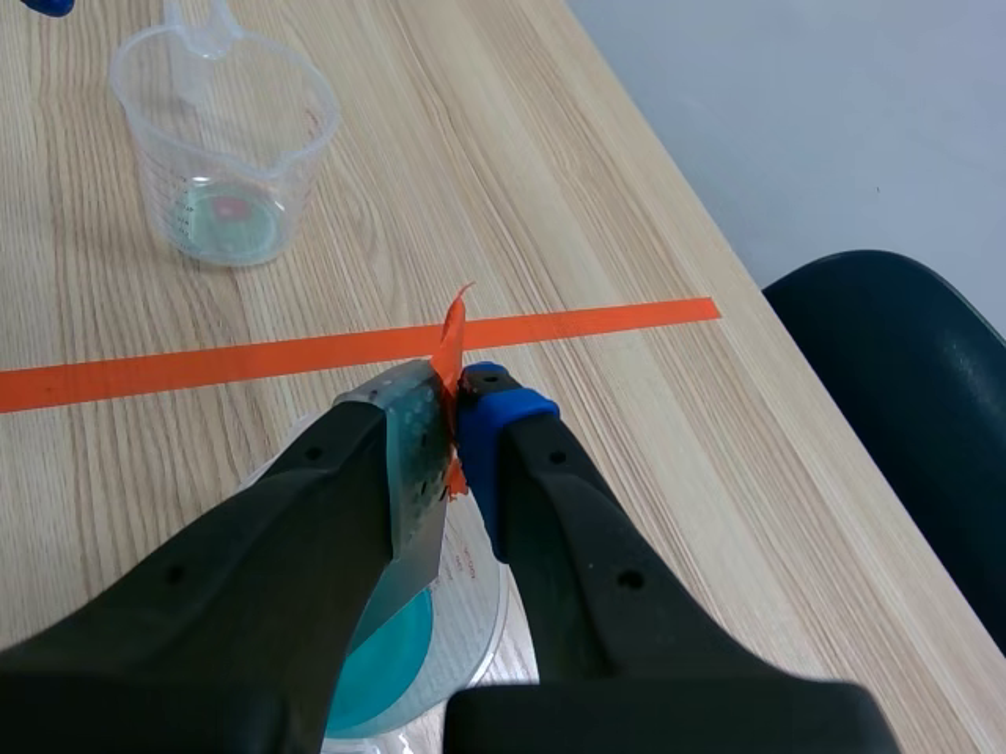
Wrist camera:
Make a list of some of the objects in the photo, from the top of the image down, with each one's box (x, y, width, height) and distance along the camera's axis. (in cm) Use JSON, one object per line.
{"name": "clear plastic measuring cup", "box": [110, 0, 228, 265], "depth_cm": 34.0}
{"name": "dark blue chair", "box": [766, 251, 240, 399], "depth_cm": 46.8}
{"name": "orange tape strip", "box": [0, 298, 720, 115], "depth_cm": 25.6}
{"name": "clear plastic container", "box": [322, 495, 187, 259], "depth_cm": 23.8}

